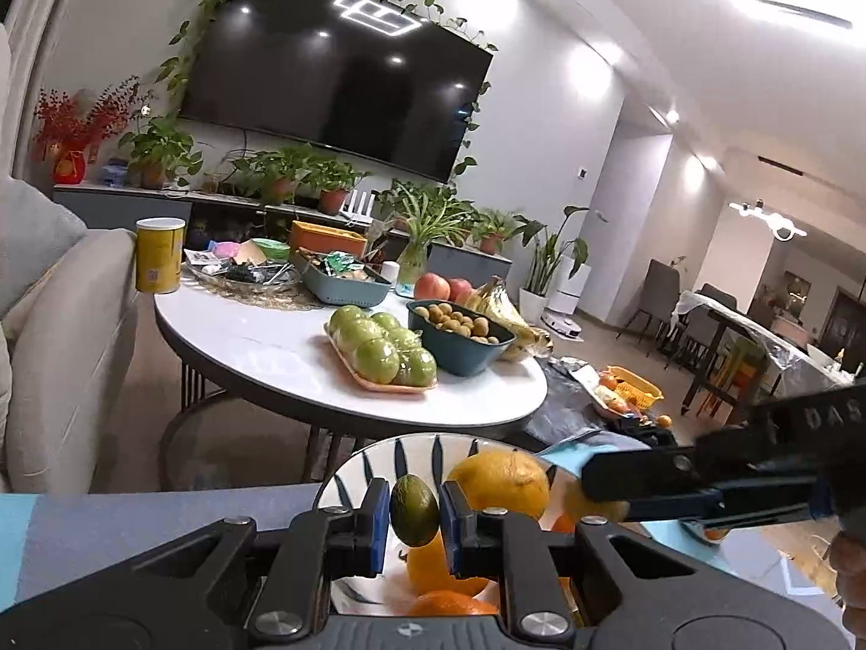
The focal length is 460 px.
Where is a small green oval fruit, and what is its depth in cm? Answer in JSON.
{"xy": [413, 510], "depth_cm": 14.6}
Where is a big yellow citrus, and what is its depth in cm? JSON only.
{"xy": [501, 482], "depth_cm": 20.3}
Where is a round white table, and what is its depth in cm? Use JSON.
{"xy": [265, 343], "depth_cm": 63.1}
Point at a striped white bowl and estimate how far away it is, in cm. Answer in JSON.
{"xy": [404, 458], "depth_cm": 23.0}
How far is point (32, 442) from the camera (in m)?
0.335
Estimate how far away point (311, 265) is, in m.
0.854
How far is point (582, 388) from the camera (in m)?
1.082
